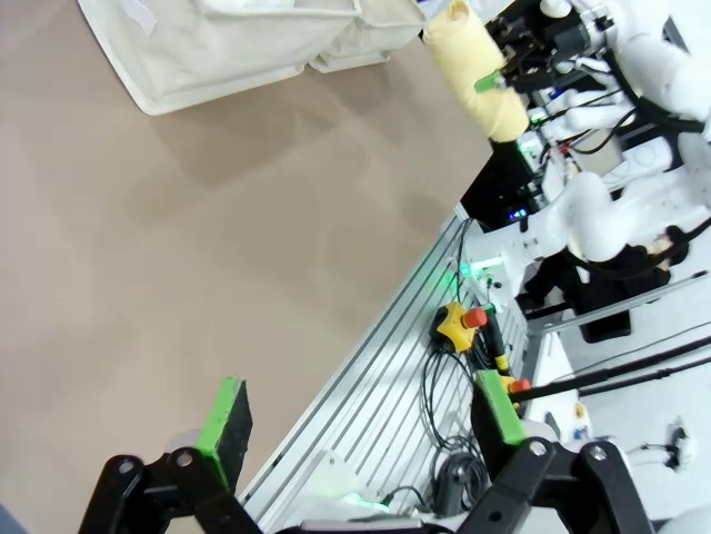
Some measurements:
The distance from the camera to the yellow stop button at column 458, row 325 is 79 centimetres.
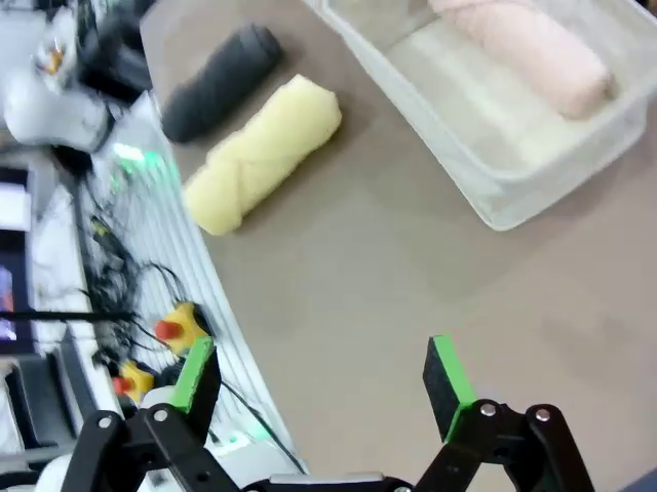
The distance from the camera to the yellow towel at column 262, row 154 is 40 centimetres.
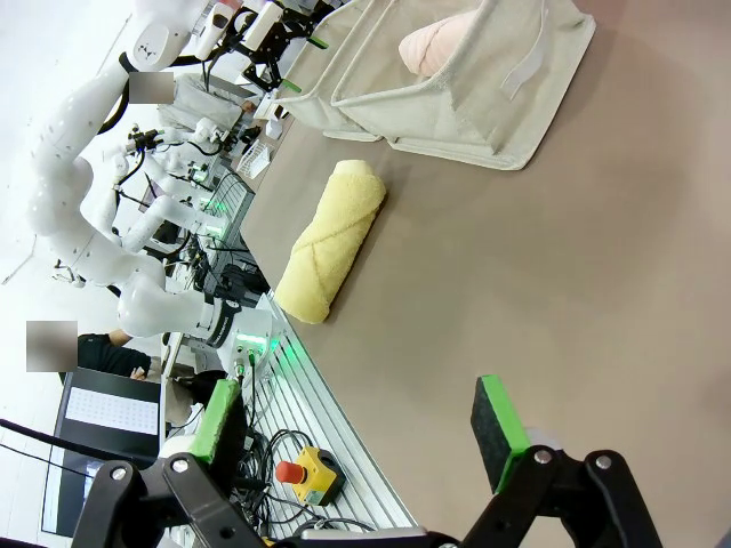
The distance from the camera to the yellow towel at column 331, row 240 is 53 centimetres.
